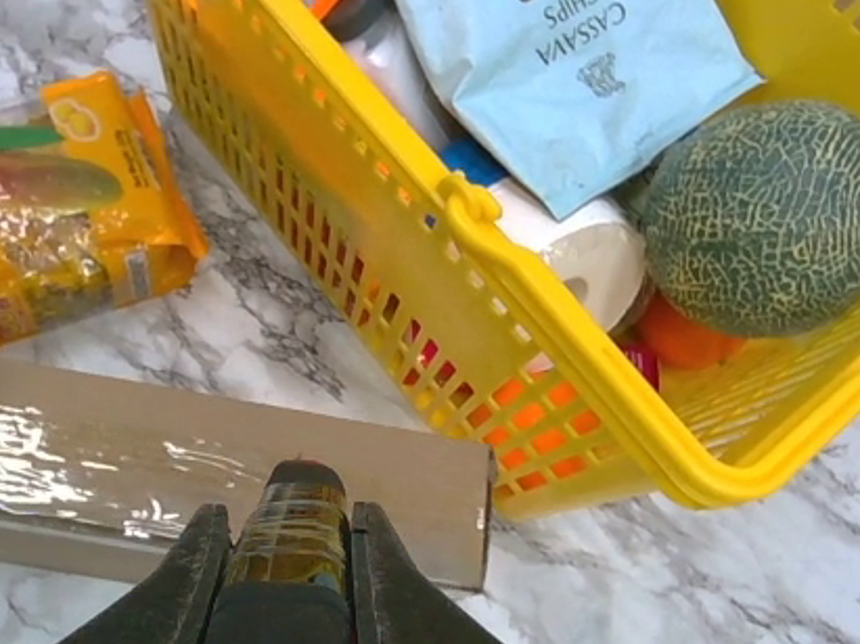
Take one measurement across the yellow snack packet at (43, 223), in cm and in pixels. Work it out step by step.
Physical size ~ 13.1 cm
Edges: (6, 106), (73, 318)
Size in pixels = sqrt((73 - 6)**2 + (318 - 106)**2) = 222 px
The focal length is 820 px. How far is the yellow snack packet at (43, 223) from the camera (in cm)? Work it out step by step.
Depth = focal length * physical size / size in pixels = 820 * 13.1 / 222 = 48.4 cm
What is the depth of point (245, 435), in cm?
32.2
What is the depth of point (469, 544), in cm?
32.1
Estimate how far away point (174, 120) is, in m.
0.585
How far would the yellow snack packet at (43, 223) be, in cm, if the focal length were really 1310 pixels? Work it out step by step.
Depth = focal length * physical size / size in pixels = 1310 * 13.1 / 222 = 77.3 cm
